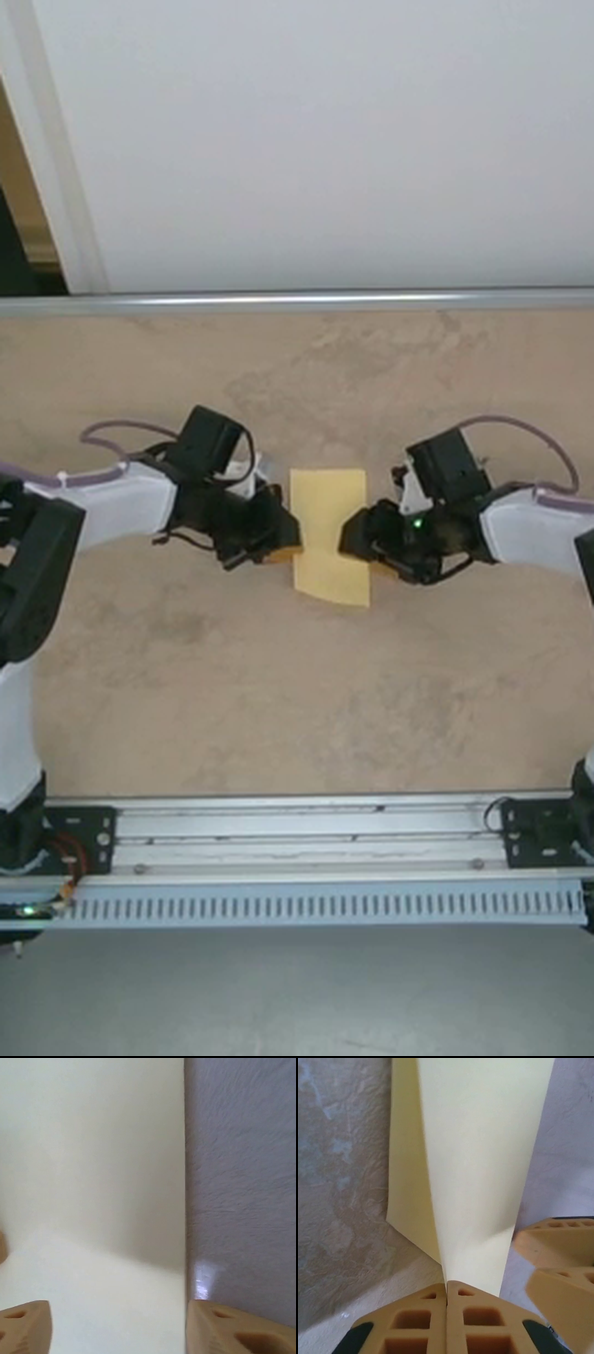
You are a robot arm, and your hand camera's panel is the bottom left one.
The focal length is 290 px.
Left of the end effector or right of it, where's the flat paper @ 79,1166?
Left.
how far is the flat paper @ 79,1166 in front of gripper along the direction its pointing
41 millimetres.
Estimate the vertical offset, in the gripper's own frame, from the end-effector axis to the flat paper @ 79,1166.
Up by 36 millimetres.
